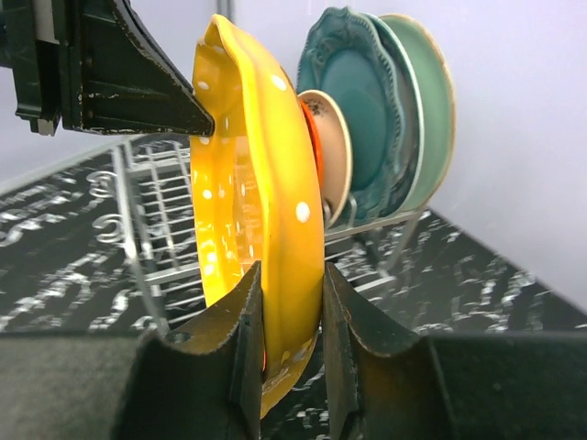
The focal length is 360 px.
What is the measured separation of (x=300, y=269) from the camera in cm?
11.8

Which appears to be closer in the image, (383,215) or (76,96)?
(76,96)

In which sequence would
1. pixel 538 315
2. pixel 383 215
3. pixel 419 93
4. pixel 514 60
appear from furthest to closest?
pixel 538 315 > pixel 514 60 > pixel 383 215 > pixel 419 93

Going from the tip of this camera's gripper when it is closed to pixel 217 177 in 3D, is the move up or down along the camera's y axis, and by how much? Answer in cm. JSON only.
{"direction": "up", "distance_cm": 5.3}

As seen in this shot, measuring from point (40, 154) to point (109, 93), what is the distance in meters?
0.651

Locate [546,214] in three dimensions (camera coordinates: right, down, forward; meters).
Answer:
(0.384, -0.015, 0.548)

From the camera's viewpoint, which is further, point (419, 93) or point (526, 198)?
point (526, 198)

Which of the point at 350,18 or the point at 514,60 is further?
the point at 514,60

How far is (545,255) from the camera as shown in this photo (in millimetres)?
584

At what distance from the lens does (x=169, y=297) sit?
1.715 ft

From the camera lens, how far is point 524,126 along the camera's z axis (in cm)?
50.6

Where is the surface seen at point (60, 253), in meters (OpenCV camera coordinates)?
(-0.366, 0.045, 0.548)

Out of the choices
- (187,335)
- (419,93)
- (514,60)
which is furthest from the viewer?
(514,60)

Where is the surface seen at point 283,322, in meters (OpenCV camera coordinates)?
(-0.004, 0.033, 0.119)

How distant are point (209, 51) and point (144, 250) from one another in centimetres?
42.5

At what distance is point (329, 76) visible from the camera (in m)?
0.389

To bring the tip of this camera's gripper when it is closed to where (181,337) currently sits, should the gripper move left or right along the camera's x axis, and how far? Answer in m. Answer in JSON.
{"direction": "left", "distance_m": 0.022}

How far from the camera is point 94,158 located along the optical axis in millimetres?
690

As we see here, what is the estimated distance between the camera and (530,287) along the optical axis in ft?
1.976

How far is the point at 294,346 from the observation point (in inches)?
4.92

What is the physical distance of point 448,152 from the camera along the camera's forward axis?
307 millimetres

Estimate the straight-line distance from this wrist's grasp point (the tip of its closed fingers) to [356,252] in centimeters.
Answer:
47.4

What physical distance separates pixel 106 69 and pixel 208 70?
0.192ft

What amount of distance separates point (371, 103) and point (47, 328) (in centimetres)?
49.6

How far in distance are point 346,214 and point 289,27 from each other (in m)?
0.521

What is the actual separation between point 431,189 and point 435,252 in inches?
13.24

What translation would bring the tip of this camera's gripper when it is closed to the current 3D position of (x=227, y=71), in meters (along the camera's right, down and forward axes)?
(-0.041, -0.113, 0.071)
